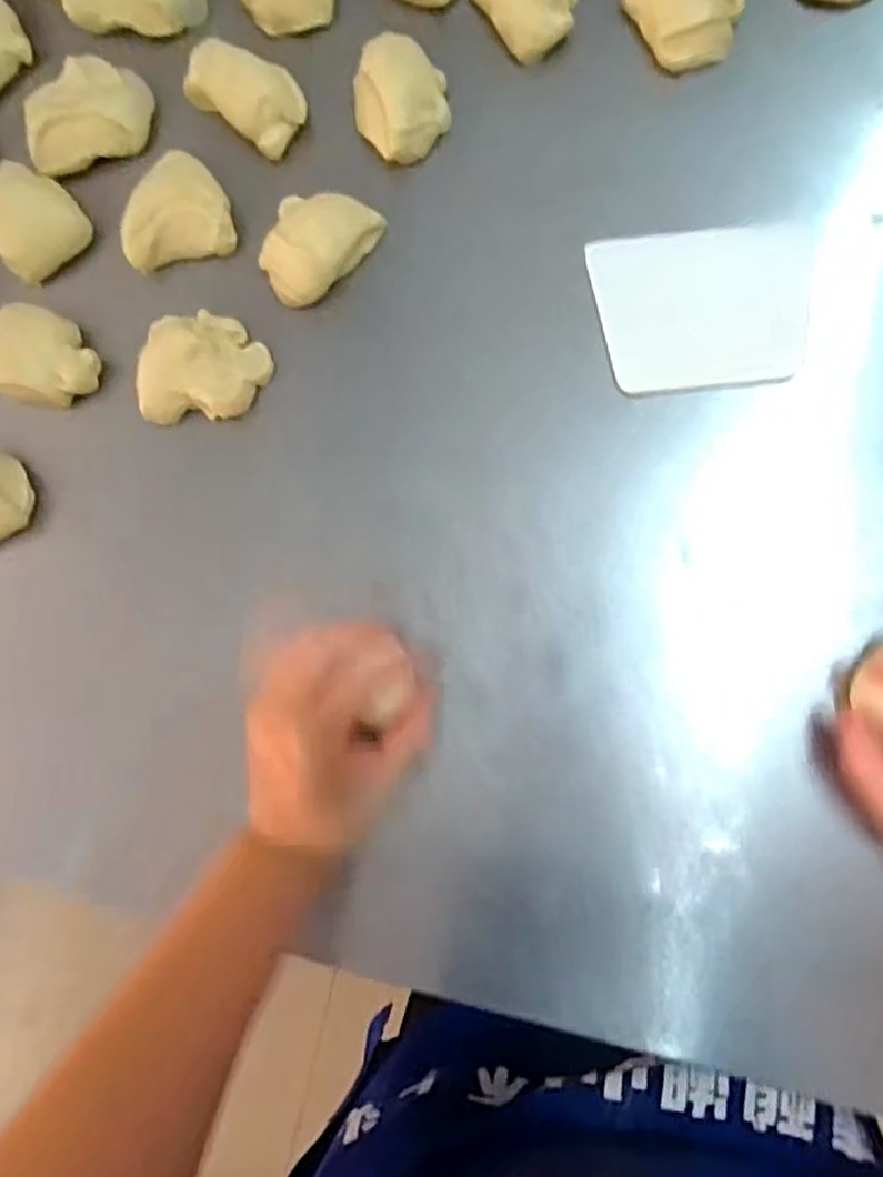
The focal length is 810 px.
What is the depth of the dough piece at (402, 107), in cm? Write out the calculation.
Edges: (402, 34), (403, 166)
Physical size ≈ 8.0 cm
Apparent size = √((403 - 402)² + (166 - 34)²) = 132 px
Distance = focal length · physical size / apparent size = 810 · 8.0 / 132 = 49.1 cm
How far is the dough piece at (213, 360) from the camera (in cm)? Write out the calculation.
Edges: (136, 367), (274, 367)
Physical size ≈ 8.4 cm
Apparent size = 274 - 136 = 138 px
Distance = focal length · physical size / apparent size = 810 · 8.4 / 138 = 49.3 cm
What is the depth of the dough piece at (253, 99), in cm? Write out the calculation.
Edges: (191, 52), (300, 130)
Physical size ≈ 8.3 cm
Apparent size = √((300 - 191)² + (130 - 52)²) = 134 px
Distance = focal length · physical size / apparent size = 810 · 8.3 / 134 = 50.2 cm
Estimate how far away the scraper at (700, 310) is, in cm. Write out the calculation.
Edges: (585, 263), (815, 263)
Physical size ≈ 14.1 cm
Apparent size = 815 - 585 = 230 px
Distance = focal length · physical size / apparent size = 810 · 14.1 / 230 = 49.7 cm
